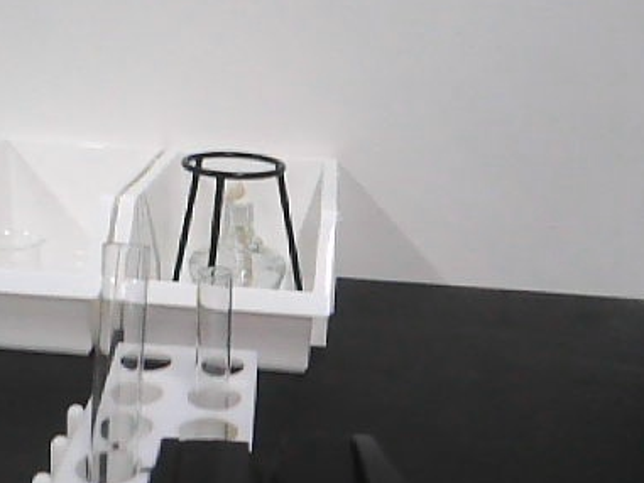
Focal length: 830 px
**Give me the direct distance from the surface at column 180, row 2 to the dark counter near column 482, row 406. Report lengths in cm.**
41.9 cm

**What's the camera depth reading for the white rack near column 169, row 379, in cm?**
36.4 cm

**Is the dark counter near column 482, row 406 at less than 100 cm from the camera? (Y/N)**
Y

